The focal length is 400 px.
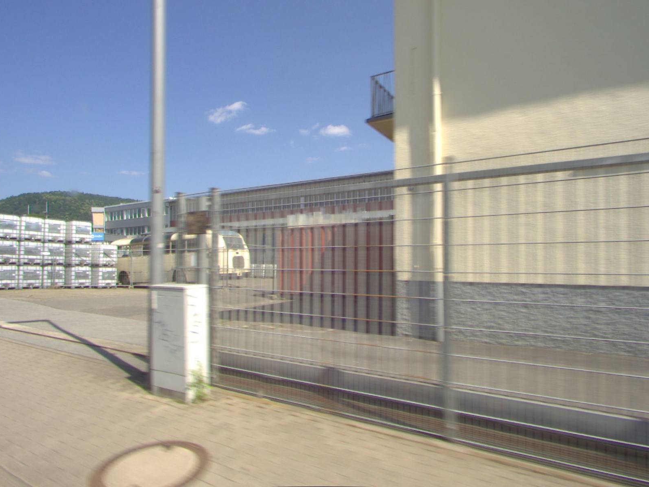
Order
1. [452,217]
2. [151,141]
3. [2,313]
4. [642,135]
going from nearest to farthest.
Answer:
[452,217] < [151,141] < [642,135] < [2,313]

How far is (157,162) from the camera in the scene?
4.29 m

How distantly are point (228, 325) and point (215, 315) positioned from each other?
5.10 meters

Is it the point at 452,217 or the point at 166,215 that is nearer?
the point at 452,217

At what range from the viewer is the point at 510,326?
6093 millimetres

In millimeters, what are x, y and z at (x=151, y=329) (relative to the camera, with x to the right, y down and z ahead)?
(-3638, 1744, 8308)

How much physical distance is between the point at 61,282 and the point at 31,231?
111 inches

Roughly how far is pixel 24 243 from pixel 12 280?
1.76 metres

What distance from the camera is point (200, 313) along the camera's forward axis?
3.90m

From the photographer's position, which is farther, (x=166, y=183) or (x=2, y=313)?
(x=2, y=313)

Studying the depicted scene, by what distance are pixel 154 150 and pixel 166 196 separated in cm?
47

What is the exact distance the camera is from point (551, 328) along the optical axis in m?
5.84

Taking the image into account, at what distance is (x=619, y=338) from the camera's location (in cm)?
543

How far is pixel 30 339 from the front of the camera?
665 cm

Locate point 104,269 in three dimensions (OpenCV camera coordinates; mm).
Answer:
(-11782, 1325, 21079)

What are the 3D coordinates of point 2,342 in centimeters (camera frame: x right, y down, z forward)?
(-529, 156, 645)

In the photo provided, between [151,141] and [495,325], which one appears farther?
[495,325]

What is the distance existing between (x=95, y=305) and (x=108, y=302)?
2.37ft

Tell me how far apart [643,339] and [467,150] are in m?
3.50

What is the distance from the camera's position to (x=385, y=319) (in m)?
7.42

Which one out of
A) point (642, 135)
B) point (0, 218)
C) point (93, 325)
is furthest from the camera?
point (0, 218)

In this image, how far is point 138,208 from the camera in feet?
260

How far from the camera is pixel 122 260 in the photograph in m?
22.8
